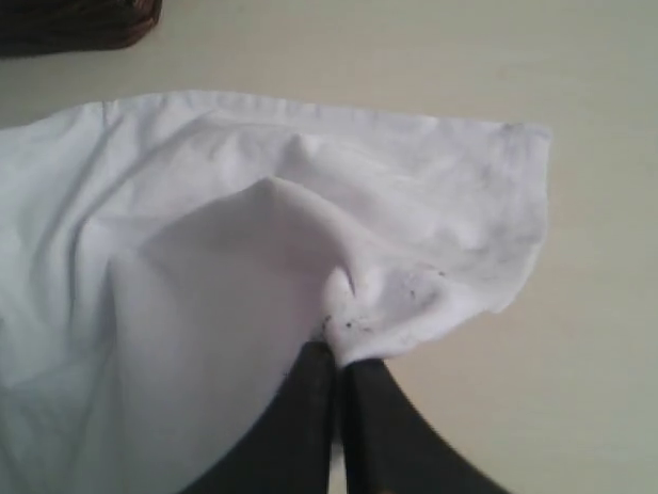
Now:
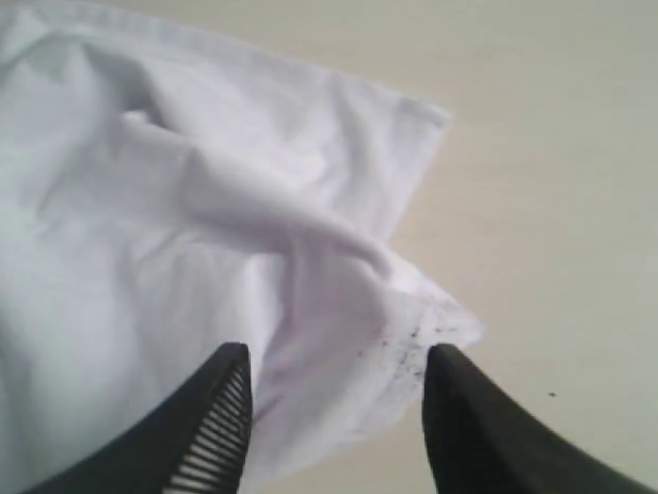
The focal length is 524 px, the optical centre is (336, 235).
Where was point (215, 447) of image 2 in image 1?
on the gripper
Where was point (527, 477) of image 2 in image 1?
on the gripper
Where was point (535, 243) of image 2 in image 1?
[616, 350]
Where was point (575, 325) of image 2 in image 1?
[651, 435]
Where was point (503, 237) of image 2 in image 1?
[585, 340]
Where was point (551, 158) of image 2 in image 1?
[635, 274]
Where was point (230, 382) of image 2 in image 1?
on the gripper
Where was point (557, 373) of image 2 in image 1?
[631, 479]
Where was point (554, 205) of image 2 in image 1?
[636, 317]
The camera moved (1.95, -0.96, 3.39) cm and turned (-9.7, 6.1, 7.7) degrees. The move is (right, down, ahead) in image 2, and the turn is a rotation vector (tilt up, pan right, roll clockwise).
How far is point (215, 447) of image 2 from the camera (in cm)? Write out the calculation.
Same point in image 1: it moves with the camera, so can't triangulate
Depth by eye ≈ 8.9 cm
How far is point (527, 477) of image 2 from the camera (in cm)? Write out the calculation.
Same point in image 1: it moves with the camera, so can't triangulate
Depth by eye ≈ 6.8 cm
